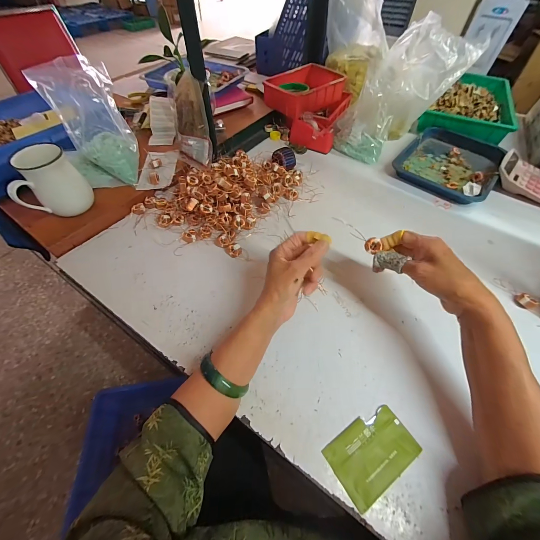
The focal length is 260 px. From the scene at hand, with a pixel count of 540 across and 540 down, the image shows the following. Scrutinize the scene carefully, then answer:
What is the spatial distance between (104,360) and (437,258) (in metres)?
1.294

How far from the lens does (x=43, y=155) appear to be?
16.58 inches

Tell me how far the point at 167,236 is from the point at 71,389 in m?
0.973

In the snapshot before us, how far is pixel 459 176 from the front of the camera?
0.651 metres

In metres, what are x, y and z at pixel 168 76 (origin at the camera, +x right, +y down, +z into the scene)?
(-0.238, -0.452, 0.597)

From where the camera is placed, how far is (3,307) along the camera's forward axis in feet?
4.248

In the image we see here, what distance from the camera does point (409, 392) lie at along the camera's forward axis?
34.6cm

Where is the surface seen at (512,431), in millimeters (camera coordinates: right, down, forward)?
(241, 160, 253)

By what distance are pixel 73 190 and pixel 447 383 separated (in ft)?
2.272

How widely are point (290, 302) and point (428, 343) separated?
0.234 metres

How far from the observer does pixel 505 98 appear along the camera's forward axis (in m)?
0.810

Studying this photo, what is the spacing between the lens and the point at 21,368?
1062mm

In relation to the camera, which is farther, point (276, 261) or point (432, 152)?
point (432, 152)

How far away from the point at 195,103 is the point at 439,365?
614mm

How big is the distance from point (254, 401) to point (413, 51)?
0.946 m

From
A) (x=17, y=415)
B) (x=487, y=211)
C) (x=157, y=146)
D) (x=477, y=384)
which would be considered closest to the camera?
(x=477, y=384)

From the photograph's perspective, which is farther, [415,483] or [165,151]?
[165,151]

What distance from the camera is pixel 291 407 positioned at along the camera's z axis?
0.332m

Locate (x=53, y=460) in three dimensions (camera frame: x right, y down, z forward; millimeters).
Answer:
(-771, 679, 911)

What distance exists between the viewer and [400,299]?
0.436 metres

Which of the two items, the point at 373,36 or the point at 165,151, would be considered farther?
the point at 373,36

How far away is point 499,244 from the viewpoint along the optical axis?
51.7 cm

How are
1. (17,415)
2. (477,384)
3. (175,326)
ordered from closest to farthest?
1. (477,384)
2. (175,326)
3. (17,415)
